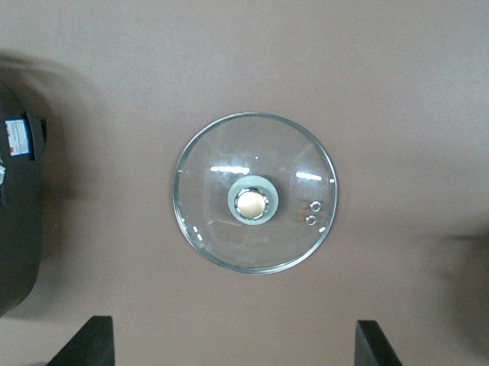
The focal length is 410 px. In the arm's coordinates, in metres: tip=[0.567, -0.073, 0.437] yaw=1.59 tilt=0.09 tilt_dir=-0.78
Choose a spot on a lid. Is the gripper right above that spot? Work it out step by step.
Lid: pixel (256, 183)
Going straight down, the gripper lands at: (273, 186)
Offset right in the picture ~ -0.024 m
Offset up in the picture ~ 0.006 m
Picture right, in the arm's axes = (cos(yaw), sin(yaw)) = (cos(1.59), sin(1.59)) = (-0.019, 1.000)
Picture up, in the arm's axes = (-sin(yaw), cos(yaw)) = (-1.000, -0.019)
Move = offset right * picture right + offset up * picture up = -0.024 * (-0.019, 1.000) + 0.006 * (-1.000, -0.019) = (-0.006, -0.024) m
New position = tip + move = (0.567, -0.073) + (-0.006, -0.024) = (0.561, -0.097) m
Distance to move = sqrt((-0.006)**2 + (-0.024)**2) = 0.025 m
Lined up (within 0.02 m)? 0.025 >= 0.02, so no
